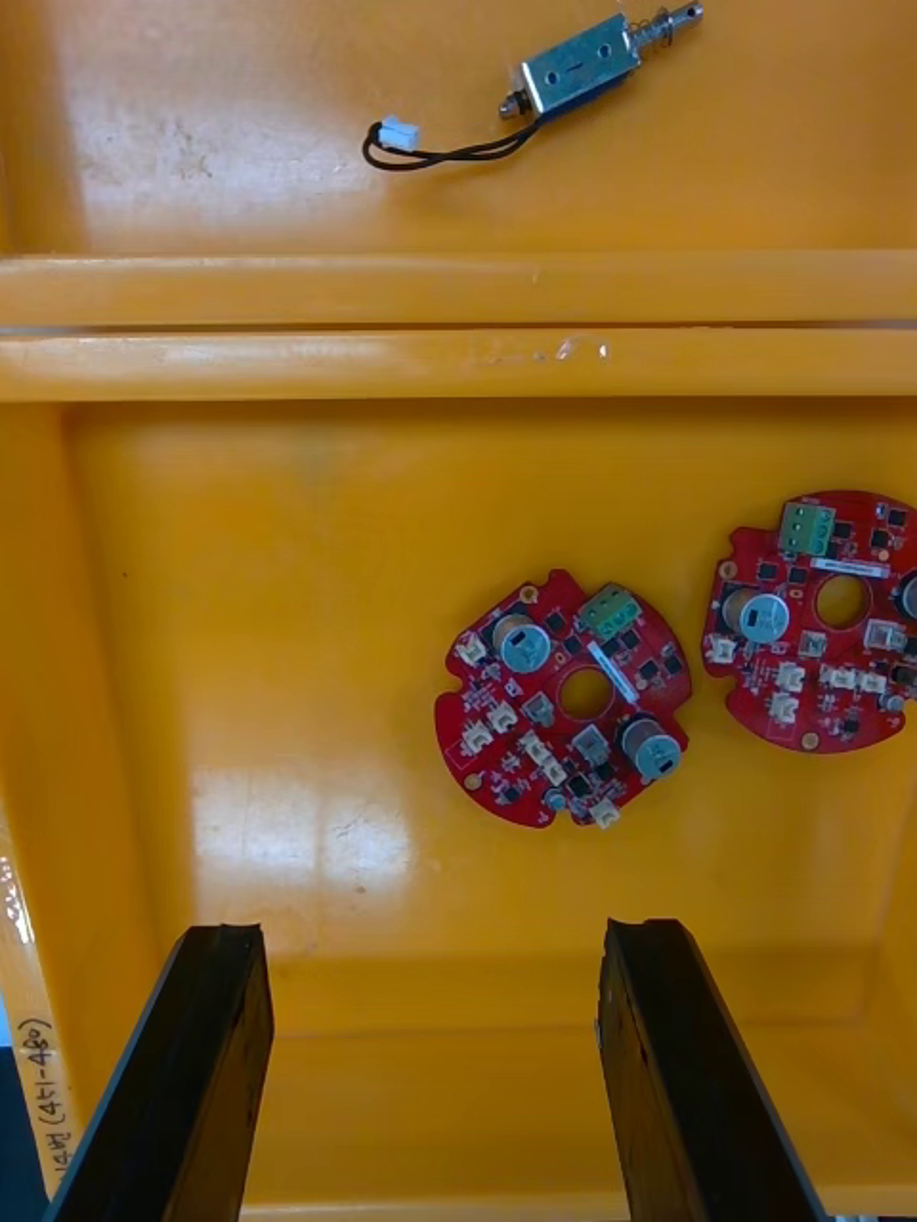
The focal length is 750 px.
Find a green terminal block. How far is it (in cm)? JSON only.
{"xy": [610, 613], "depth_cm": 25.2}
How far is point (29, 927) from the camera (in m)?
0.227
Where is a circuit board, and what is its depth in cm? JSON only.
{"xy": [511, 736], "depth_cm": 26.4}
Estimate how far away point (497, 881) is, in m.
0.299
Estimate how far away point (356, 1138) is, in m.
0.286
